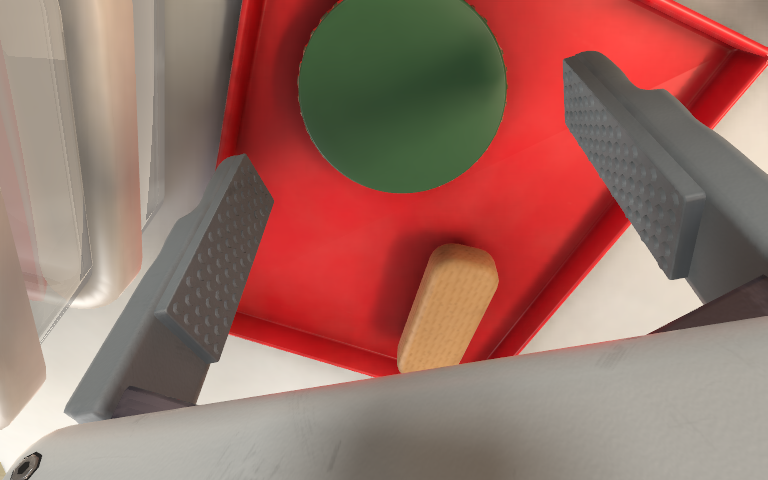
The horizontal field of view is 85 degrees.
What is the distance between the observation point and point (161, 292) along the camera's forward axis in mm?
99

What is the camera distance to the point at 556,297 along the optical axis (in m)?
0.243

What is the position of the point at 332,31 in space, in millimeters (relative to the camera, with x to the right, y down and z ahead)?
(-19, -79, 160)

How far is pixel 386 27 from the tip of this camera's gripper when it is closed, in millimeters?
48

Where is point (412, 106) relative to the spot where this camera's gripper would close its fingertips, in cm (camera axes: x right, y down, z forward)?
(0.6, -2.1, 3.2)

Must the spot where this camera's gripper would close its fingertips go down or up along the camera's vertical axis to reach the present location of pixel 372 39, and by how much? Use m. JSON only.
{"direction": "up", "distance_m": 0.042}

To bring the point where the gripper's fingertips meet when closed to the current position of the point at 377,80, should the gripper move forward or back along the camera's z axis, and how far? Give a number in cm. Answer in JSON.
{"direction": "forward", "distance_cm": 2.7}

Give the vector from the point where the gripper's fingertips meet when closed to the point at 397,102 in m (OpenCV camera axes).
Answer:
(0.000, -0.022, 0.031)

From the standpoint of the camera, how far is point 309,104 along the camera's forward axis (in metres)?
0.176

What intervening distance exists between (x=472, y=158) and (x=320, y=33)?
0.080 meters

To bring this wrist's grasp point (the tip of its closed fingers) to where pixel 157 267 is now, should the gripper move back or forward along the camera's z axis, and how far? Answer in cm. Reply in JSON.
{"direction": "back", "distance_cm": 3.4}

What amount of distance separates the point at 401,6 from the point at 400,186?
0.073 metres

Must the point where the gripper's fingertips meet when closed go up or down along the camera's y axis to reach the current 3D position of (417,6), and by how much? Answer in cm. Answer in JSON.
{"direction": "up", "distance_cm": 5.1}

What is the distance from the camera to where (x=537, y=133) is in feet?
0.672

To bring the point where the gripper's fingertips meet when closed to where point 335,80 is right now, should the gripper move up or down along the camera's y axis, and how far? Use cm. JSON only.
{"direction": "up", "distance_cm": 3.0}

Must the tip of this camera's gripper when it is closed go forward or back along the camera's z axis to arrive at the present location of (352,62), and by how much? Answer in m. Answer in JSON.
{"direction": "forward", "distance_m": 0.024}

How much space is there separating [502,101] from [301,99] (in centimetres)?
8.2

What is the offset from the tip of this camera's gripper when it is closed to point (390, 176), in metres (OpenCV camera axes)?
(-0.003, 0.005, 0.050)

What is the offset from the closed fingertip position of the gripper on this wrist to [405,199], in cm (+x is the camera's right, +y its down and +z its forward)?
(0.6, 1.2, 8.7)

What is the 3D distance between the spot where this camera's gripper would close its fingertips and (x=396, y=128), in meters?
0.040
